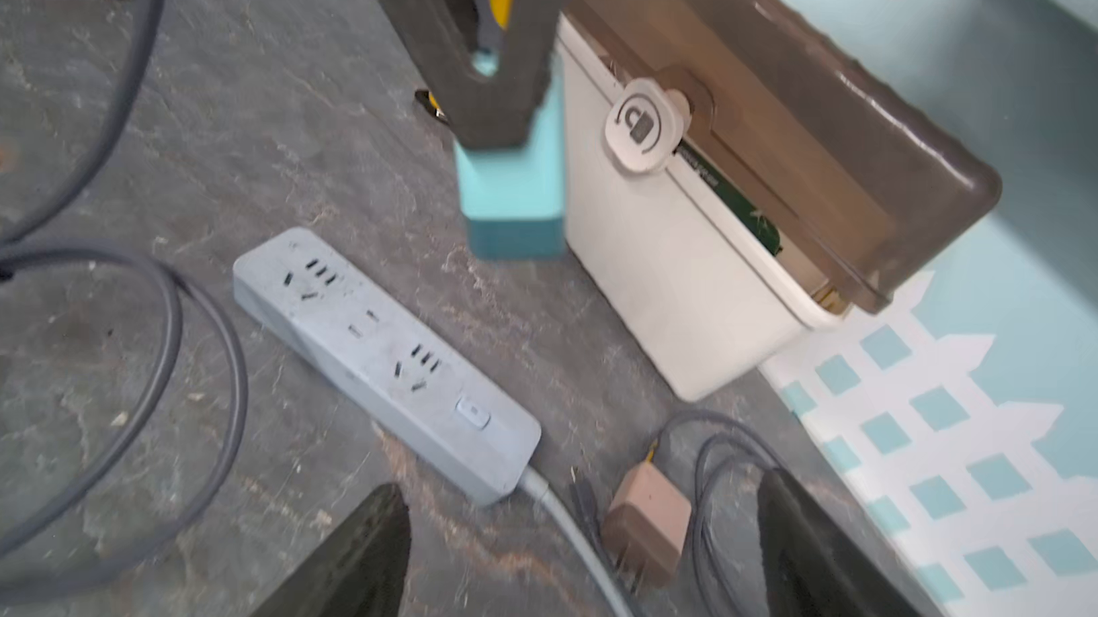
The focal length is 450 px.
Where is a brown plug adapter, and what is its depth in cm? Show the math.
Pixel: (647, 531)
Edges: (607, 552), (685, 497)
Size in pixels = √((685 - 607)² + (552 - 497)²) = 95 px
Actual size ≈ 5.5 cm
Depth = focal length × actual size / size in pixels = 450 × 5.5 / 95 = 26.1 cm
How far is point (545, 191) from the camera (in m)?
0.113
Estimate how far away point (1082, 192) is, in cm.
31.4
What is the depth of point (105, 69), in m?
0.278
